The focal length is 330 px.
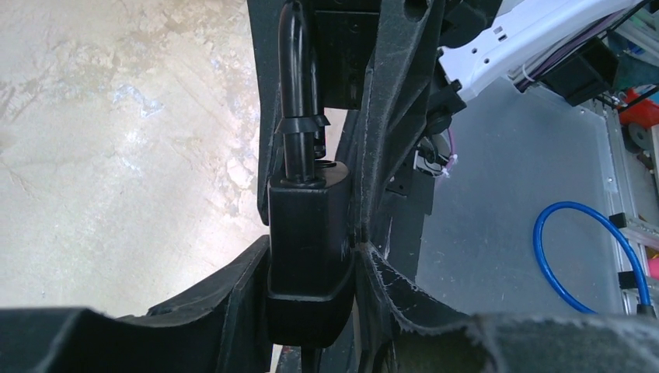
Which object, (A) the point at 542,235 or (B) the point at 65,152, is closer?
(B) the point at 65,152

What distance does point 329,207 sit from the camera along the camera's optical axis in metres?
0.094

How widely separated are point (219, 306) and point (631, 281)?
751 millimetres

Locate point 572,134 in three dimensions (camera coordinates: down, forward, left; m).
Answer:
(-0.119, 0.708, -0.510)

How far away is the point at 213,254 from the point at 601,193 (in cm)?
73.7

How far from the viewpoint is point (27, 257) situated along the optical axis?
0.320 metres

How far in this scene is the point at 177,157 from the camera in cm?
40.7

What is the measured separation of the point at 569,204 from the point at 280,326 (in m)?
0.663

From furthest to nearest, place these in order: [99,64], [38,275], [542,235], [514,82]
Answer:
1. [514,82]
2. [542,235]
3. [99,64]
4. [38,275]

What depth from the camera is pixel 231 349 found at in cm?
7.3

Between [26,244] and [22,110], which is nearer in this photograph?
[26,244]

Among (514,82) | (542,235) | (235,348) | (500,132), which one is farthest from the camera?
(514,82)

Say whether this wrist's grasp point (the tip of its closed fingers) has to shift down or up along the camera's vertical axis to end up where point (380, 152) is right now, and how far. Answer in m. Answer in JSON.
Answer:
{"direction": "up", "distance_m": 0.037}

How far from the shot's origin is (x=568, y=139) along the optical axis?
0.694 m

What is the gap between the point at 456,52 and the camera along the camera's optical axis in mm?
378

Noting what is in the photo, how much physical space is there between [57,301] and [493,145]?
650mm

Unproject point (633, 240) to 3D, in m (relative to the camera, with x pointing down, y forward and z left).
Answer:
(0.099, 0.642, -0.582)

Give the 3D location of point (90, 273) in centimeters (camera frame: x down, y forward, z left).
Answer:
(8.5, 33.3, 24.6)

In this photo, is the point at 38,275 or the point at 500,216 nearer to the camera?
the point at 38,275

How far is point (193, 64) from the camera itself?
0.461 metres

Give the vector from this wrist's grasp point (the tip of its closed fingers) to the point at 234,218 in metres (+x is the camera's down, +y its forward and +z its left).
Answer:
(0.011, 0.255, 0.113)

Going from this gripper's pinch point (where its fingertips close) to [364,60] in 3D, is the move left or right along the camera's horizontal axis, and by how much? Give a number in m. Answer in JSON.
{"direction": "right", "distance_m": 0.022}

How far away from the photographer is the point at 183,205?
389mm

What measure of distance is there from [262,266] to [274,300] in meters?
0.012

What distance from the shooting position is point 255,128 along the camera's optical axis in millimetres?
458

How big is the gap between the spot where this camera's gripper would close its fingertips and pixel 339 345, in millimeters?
283

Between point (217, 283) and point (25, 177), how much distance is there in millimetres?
389
